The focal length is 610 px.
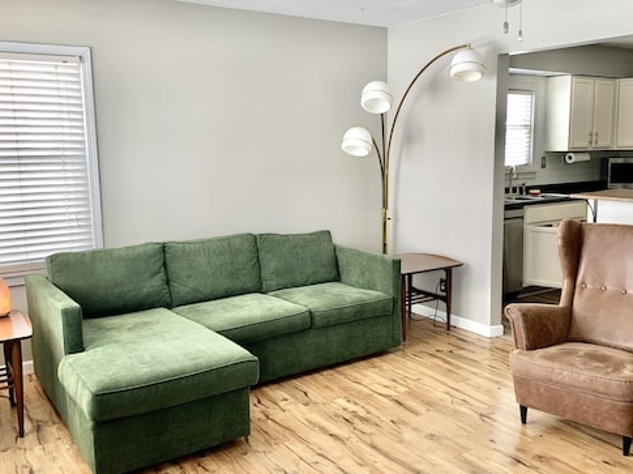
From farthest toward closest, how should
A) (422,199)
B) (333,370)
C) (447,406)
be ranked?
(422,199)
(333,370)
(447,406)

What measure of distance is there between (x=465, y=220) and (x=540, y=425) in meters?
1.93

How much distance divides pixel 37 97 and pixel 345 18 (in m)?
2.38

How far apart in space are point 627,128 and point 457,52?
2.97 m

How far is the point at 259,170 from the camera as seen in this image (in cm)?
477

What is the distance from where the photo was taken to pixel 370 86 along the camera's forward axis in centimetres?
446

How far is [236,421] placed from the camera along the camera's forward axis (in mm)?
3076

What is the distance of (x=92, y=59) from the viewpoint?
13.3ft

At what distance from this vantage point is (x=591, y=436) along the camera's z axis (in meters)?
3.07

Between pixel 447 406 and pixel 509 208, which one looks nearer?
pixel 447 406

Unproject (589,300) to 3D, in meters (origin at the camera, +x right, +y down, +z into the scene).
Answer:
(1.57, 0.37, 3.44)

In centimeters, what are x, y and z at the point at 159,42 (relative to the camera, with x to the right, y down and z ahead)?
(-107, -134, 427)

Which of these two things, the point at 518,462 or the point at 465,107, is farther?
the point at 465,107

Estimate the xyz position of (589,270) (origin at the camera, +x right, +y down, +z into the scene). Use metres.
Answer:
(1.59, 0.20, 3.48)

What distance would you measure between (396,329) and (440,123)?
1725mm

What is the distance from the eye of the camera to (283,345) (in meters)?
3.88

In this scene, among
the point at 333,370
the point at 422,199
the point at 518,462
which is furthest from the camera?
the point at 422,199

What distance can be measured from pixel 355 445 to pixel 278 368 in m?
0.94

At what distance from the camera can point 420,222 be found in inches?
205

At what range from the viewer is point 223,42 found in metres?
4.52

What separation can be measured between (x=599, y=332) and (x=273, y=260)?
2.25m

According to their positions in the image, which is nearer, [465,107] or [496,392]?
[496,392]

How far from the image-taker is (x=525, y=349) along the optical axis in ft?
10.6
